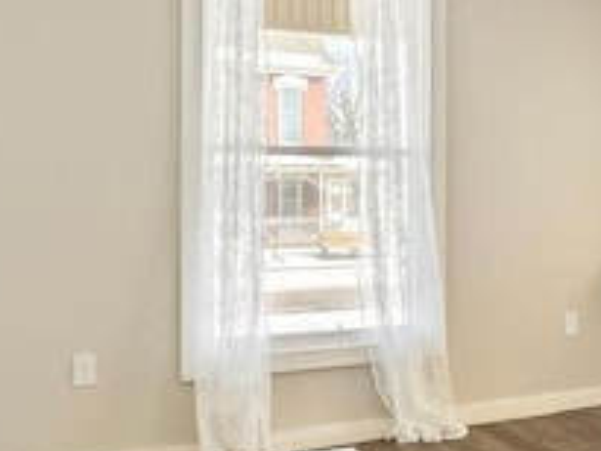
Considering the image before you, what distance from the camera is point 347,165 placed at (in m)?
4.28

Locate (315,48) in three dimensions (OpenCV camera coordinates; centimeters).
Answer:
(9, -84, 429)

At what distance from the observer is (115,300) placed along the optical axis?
407 cm

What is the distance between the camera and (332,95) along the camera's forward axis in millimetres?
4283

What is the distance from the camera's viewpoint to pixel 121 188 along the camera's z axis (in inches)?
160

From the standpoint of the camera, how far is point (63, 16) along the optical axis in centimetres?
400

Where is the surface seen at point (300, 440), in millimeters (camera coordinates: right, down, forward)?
(23, 1003, 4259)

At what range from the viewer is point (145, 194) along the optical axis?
409 centimetres

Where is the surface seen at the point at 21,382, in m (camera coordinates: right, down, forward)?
(-1.07, 0.63, 3.98)

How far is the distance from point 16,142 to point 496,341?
94.3 inches

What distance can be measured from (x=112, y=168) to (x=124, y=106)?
0.88 feet

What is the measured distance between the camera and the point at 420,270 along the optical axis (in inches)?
169

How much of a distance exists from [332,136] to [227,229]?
0.67 meters

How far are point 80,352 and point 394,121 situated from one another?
1.70 metres

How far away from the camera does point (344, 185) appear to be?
169 inches

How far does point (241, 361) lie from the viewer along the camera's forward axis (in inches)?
161

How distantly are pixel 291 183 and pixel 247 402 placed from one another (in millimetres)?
1010

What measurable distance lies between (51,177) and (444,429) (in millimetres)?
2085
